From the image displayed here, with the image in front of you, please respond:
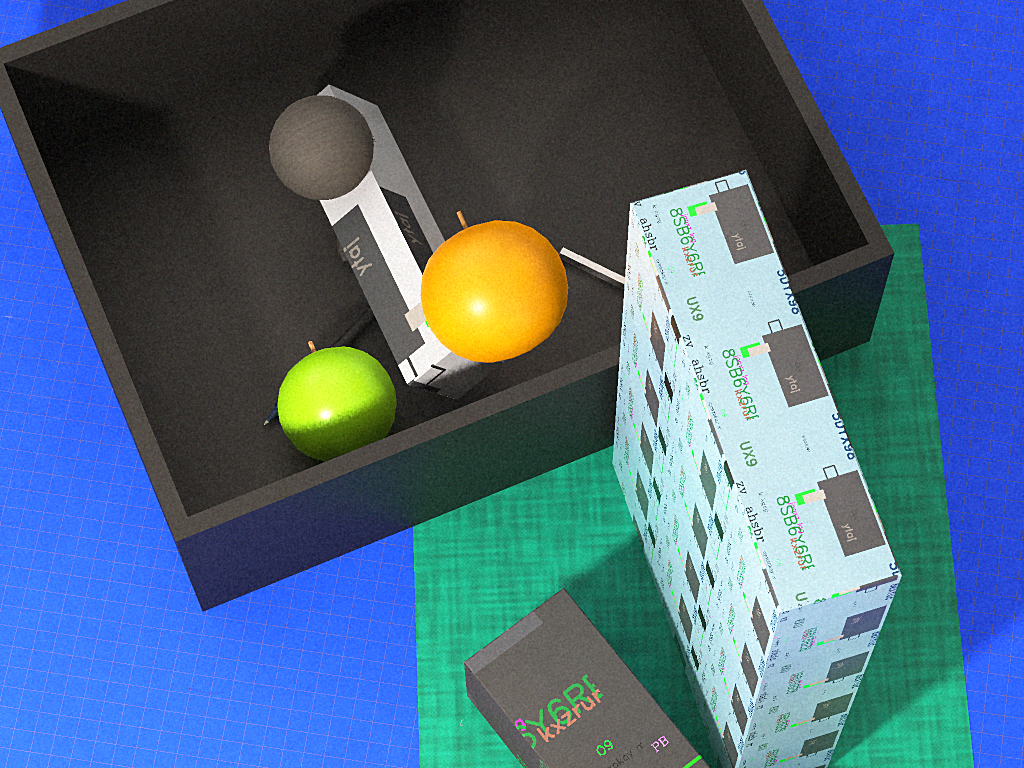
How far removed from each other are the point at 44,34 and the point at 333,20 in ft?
0.591

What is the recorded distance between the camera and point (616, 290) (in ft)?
5.236

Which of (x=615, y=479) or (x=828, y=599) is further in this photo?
(x=615, y=479)

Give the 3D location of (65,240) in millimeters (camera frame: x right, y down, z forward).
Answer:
(-234, -75, 1482)

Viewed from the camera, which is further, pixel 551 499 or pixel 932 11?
pixel 932 11

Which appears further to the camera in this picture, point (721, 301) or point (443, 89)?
point (443, 89)

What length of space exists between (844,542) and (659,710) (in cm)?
27.7

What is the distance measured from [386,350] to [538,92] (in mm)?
183

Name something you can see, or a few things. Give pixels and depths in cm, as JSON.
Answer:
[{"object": "box", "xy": [744, 481], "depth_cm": 119.9}]

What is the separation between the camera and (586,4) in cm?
166.3

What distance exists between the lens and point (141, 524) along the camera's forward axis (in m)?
1.551

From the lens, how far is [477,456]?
1490 millimetres

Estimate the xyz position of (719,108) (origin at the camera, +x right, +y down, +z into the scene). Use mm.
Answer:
(120, -159, 1637)

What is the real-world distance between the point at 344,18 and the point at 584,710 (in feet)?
1.448

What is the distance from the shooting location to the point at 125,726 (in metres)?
1.509

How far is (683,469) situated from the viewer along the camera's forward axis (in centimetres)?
132.0

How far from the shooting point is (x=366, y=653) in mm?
1523

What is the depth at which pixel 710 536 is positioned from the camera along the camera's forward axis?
1.299 meters
